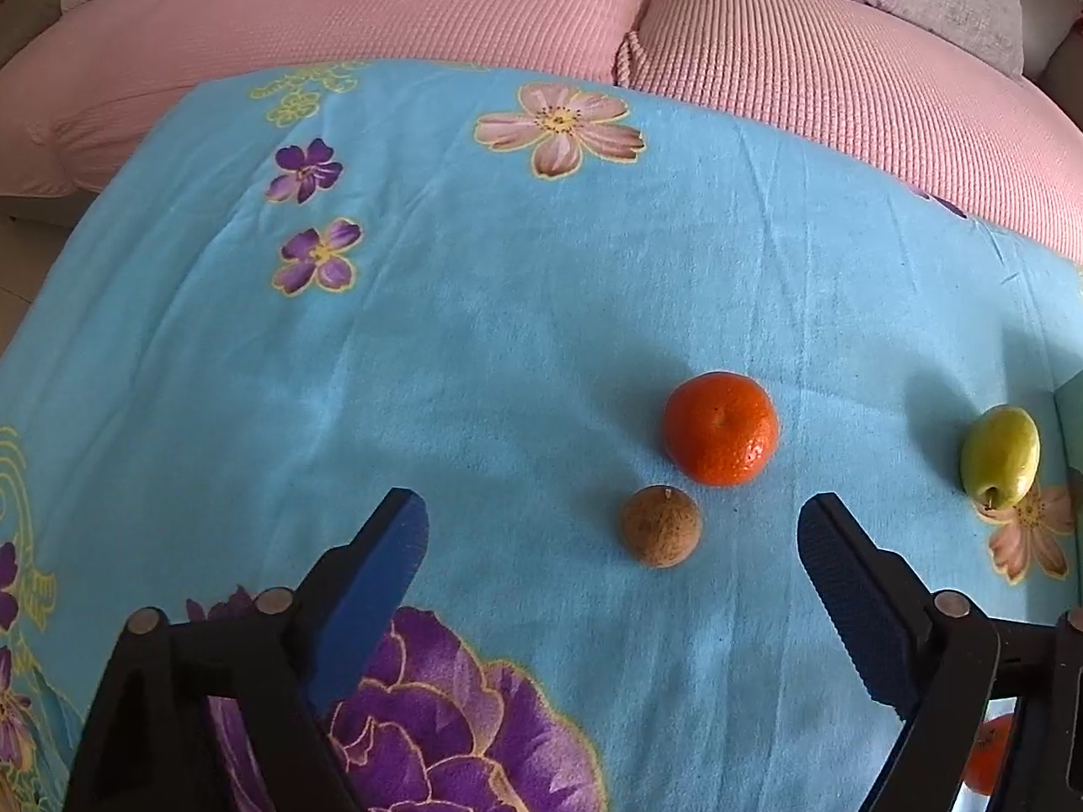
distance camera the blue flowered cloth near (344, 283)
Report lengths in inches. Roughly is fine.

8 inches

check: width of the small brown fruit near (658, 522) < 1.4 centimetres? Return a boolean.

false

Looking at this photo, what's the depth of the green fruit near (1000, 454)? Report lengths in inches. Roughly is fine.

7 inches

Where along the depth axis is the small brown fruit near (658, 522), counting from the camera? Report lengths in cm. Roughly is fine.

15 centimetres

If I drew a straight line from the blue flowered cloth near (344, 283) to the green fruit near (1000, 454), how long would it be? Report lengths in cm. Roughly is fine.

28 centimetres

